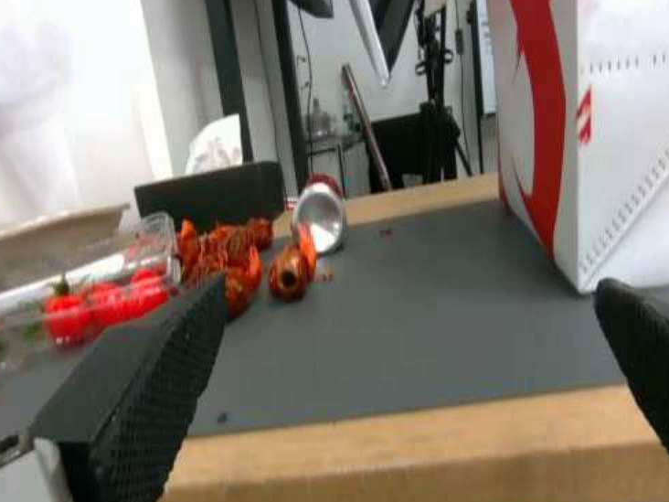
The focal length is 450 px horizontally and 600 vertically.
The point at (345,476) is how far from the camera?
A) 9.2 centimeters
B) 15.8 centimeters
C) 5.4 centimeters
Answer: B
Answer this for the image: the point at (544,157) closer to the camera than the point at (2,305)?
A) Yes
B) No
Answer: A
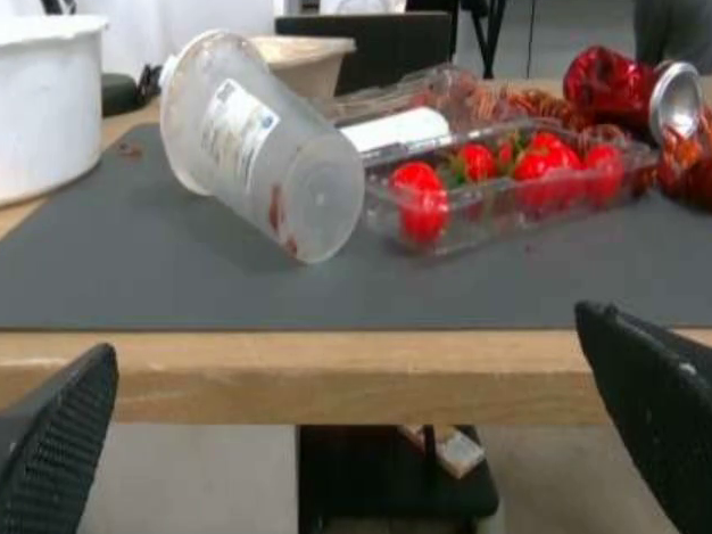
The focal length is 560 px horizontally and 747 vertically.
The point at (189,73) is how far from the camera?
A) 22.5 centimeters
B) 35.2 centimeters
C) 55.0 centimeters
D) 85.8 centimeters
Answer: B
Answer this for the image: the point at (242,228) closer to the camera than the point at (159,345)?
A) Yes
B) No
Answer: B
